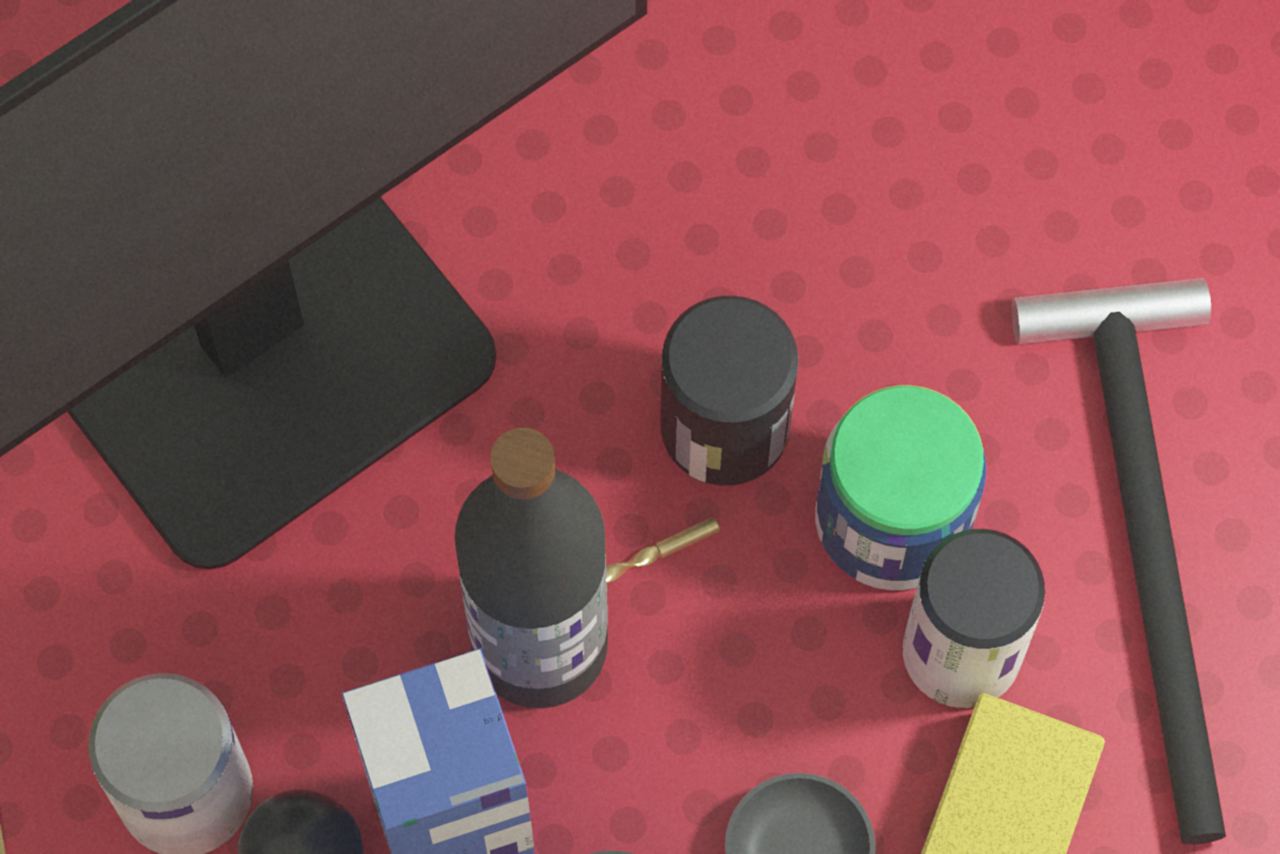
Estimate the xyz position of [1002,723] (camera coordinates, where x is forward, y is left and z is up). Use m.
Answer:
(1.780, -0.196, -0.160)

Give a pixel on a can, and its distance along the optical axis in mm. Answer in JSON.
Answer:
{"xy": [972, 616], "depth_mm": 1716}

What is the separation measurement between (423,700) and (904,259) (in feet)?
1.520

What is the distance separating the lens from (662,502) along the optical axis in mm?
1867

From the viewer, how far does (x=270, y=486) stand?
1.860 meters

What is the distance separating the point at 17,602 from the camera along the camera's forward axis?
1.846 meters

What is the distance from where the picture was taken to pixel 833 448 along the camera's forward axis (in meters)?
1.769

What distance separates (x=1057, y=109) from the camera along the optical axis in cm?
195.4

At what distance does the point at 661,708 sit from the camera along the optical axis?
1.825 m

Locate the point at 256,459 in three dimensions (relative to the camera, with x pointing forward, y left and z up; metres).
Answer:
(1.865, 0.217, -0.018)

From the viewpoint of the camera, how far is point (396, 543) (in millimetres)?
1858

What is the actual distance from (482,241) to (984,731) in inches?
16.33

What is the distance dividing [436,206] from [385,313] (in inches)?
3.05

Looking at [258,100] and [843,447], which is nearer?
[258,100]

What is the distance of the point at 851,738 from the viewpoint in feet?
5.968

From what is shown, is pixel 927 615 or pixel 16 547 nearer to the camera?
pixel 927 615

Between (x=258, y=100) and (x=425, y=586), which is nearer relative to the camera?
(x=258, y=100)

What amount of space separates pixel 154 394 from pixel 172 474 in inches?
1.97
